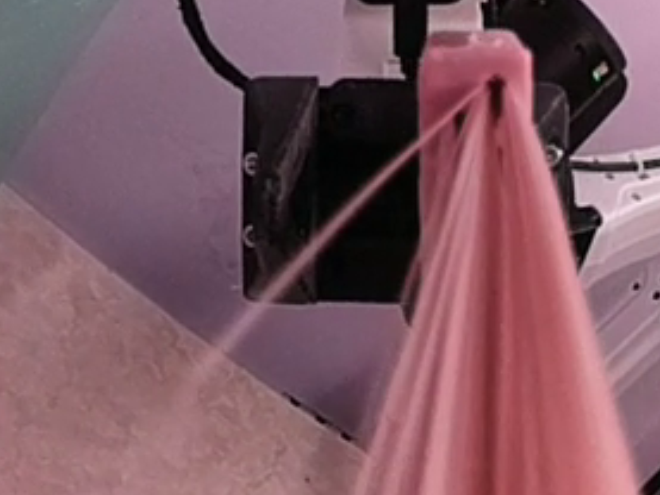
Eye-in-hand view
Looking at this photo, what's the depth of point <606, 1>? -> About 68.7 cm.
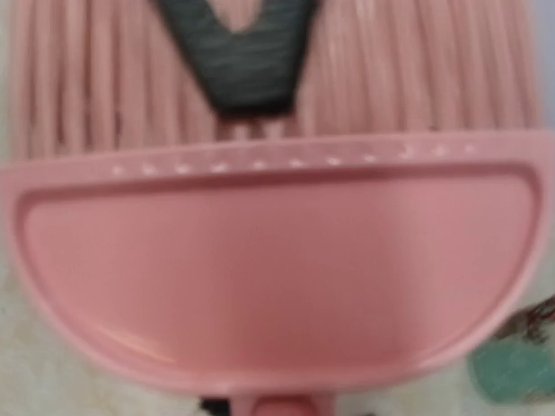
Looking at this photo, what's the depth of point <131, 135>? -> About 8.5 cm.
